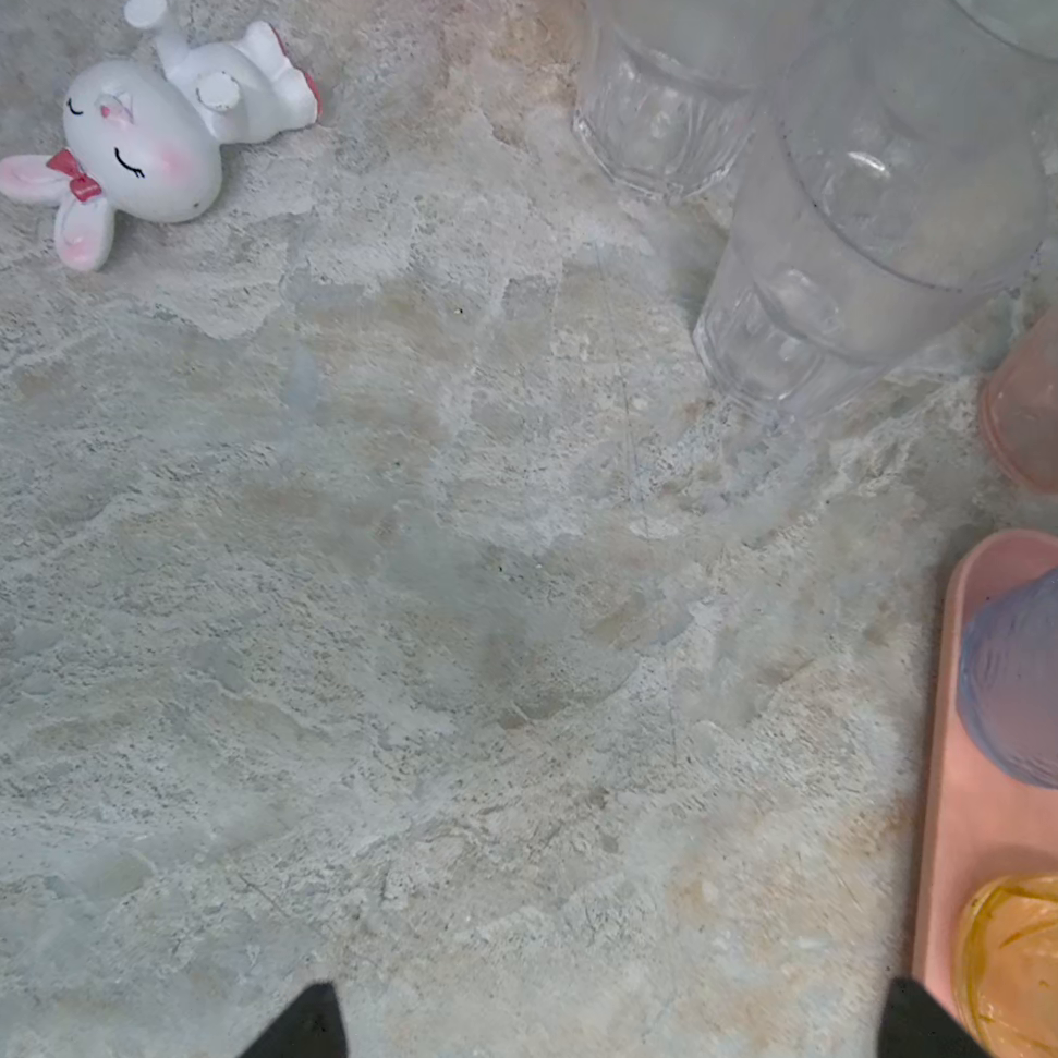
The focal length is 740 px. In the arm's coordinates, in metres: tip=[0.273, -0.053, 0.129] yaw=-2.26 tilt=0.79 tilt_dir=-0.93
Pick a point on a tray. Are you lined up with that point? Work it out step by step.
Tray: pixel (1001, 826)
Spot straight below the gripper: (506, 914)
Offset right in the image ≈ 0.169 m
Offset up in the image ≈ 0.021 m
Image right, in the arm's axes = (cos(yaw), sin(yaw)) = (cos(-2.26), sin(-2.26)) = (-0.636, -0.772)
Image up, in the arm's axes = (-sin(yaw), cos(yaw)) = (0.772, -0.636)
Move = offset right · image right + offset up · image up = 0.169 · (-0.636, -0.772) + 0.021 · (0.772, -0.636) = (-0.091, -0.144) m
Goal = tip + move = (0.273, -0.053) + (-0.091, -0.144) = (0.182, -0.197) m
Length of the move = √((-0.091)² + (-0.144)²) = 0.170 m
Lined up (within 0.02 m)? 0.170 ≥ 0.02, so no
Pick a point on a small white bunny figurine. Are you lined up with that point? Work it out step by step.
Small white bunny figurine: pixel (144, 122)
Spot straight below the gripper: (506, 914)
Offset right in the image ≈ -0.114 m
Offset up in the image ≈ 0.204 m
Image right, in the arm's axes = (cos(yaw), sin(yaw)) = (cos(-2.26), sin(-2.26)) = (-0.636, -0.772)
Image up, in the arm's axes = (-sin(yaw), cos(yaw)) = (0.772, -0.636)
Move = offset right · image right + offset up · image up = -0.114 · (-0.636, -0.772) + 0.204 · (0.772, -0.636) = (0.230, -0.042) m
Goal = tip + move = (0.273, -0.053) + (0.230, -0.042) = (0.503, -0.095) m
Length of the move = √(0.230² + (-0.042)²) = 0.234 m
Lined up (within 0.02 m)? 0.234 ≥ 0.02, so no
